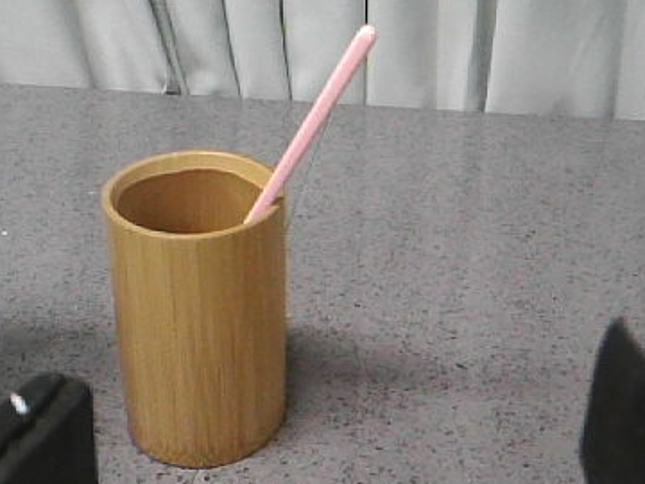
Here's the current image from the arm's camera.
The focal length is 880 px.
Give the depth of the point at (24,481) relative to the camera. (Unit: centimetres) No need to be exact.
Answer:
9 centimetres.
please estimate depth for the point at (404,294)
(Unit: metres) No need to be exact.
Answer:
0.55 metres.
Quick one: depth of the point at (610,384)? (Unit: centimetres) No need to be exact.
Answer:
11 centimetres.
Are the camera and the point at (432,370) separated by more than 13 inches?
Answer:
Yes.
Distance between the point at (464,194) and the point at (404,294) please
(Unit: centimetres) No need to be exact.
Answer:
14 centimetres.
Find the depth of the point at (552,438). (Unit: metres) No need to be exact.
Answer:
0.45 metres.
